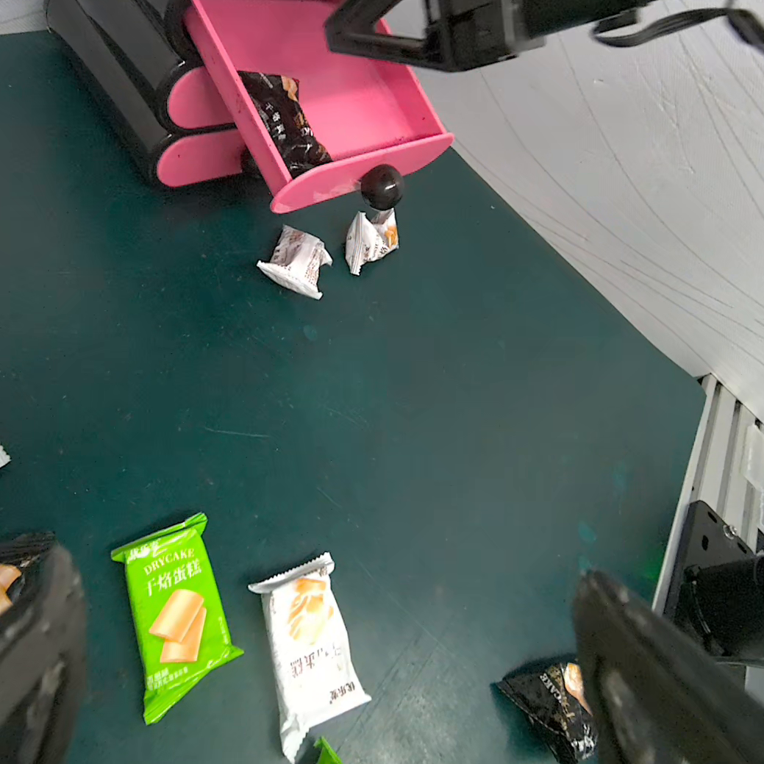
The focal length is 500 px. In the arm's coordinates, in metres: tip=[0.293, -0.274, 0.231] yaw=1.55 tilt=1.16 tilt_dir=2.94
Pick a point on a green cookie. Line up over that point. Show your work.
Green cookie: at (176, 618)
Spot straight below the gripper: (173, 675)
Error right in the image ≈ -0.002 m
Error up in the image ≈ 0.023 m
Image right, in the arm's axes = (cos(yaw), sin(yaw)) = (cos(1.55), sin(1.55)) = (0.021, 1.000)
Image up, in the arm's axes = (-sin(yaw), cos(yaw)) = (-1.000, 0.021)
Move = error right * image right + error up * image up = -0.002 * (0.021, 1.000) + 0.023 * (-1.000, 0.021) = (-0.023, -0.002) m
Goal = tip + move = (0.293, -0.274) + (-0.023, -0.002) = (0.270, -0.276) m
Distance to move = sqrt((-0.023)^2 + (-0.002)^2) = 0.023 m
Lined up to begin with (within 0.02 m)? 0.023 >= 0.02, so no
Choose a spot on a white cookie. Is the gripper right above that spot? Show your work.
White cookie: at (309, 648)
Spot straight below the gripper: (173, 675)
Error right in the image ≈ 0.072 m
Error up in the image ≈ 0.012 m
Image right, in the arm's axes = (cos(yaw), sin(yaw)) = (cos(1.55), sin(1.55)) = (0.021, 1.000)
Image up, in the arm's axes = (-sin(yaw), cos(yaw)) = (-1.000, 0.021)
Move = error right * image right + error up * image up = 0.072 * (0.021, 1.000) + 0.012 * (-1.000, 0.021) = (-0.010, 0.072) m
Goal = tip + move = (0.293, -0.274) + (-0.010, 0.072) = (0.283, -0.202) m
Distance to move = sqrt((-0.010)^2 + 0.072^2) = 0.073 m
Lined up (within 0.02 m)? 0.073 >= 0.02, so no
